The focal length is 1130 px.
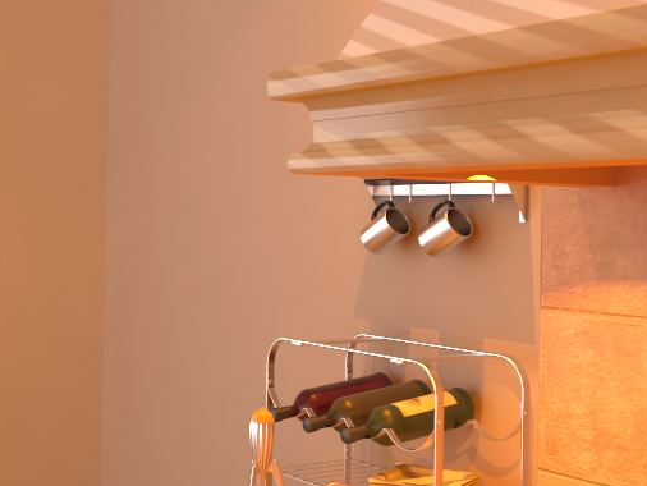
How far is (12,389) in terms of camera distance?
333 cm

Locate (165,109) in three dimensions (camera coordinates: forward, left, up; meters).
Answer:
(3.18, 0.45, 0.38)

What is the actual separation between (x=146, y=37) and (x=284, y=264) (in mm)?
974

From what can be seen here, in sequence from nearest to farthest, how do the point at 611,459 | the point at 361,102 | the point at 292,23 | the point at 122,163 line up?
the point at 361,102, the point at 611,459, the point at 292,23, the point at 122,163

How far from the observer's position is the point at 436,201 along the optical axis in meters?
2.25

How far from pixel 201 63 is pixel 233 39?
0.17m

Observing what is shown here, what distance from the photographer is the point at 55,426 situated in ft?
11.2

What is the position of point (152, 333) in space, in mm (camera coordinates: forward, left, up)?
(3230, 489, -258)

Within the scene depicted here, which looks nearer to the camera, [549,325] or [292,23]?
[549,325]

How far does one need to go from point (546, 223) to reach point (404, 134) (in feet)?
1.90

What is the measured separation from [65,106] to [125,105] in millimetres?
188

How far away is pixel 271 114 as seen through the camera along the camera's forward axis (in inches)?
108

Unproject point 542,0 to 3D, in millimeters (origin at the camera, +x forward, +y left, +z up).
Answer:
(1179, -226, 250)

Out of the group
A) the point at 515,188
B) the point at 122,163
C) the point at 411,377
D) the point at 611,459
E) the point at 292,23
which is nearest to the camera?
the point at 611,459

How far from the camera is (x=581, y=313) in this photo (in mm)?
1762

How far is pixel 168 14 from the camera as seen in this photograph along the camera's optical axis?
3.17m

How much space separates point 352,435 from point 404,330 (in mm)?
397

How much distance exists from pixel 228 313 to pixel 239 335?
76 millimetres

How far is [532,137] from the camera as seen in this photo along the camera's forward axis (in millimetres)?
1121

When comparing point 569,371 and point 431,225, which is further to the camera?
point 431,225

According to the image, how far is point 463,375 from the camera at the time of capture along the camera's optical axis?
2.19 metres

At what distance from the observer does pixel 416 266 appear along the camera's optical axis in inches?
90.7

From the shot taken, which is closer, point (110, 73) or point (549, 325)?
point (549, 325)
